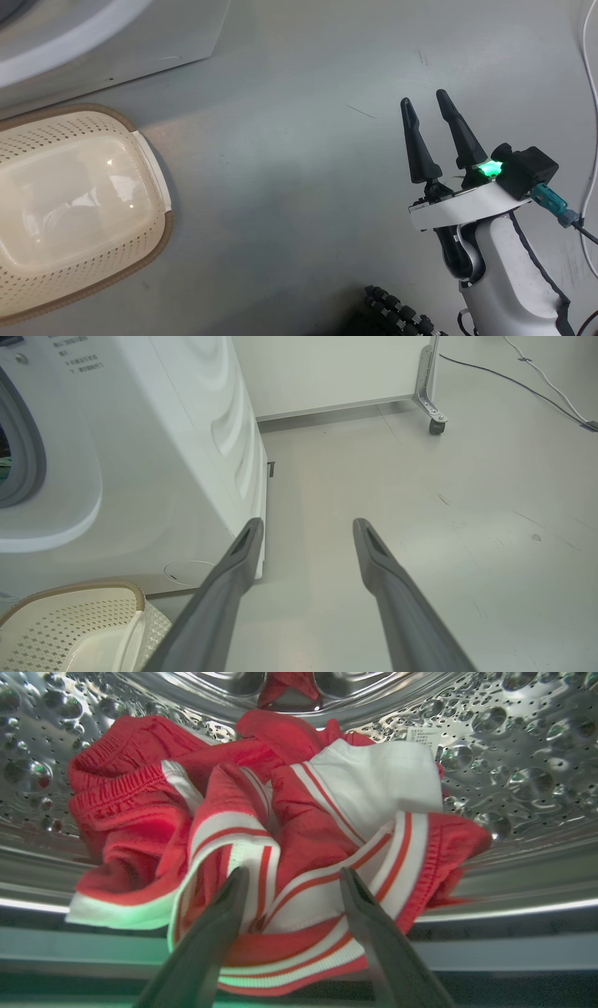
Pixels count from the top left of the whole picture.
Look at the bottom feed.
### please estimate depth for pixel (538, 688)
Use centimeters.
Its depth is about 17.0 cm.

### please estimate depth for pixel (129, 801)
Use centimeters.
Its depth is about 12.6 cm.

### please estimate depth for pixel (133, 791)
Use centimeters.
Its depth is about 12.7 cm.

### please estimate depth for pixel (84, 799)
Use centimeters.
Its depth is about 12.8 cm.

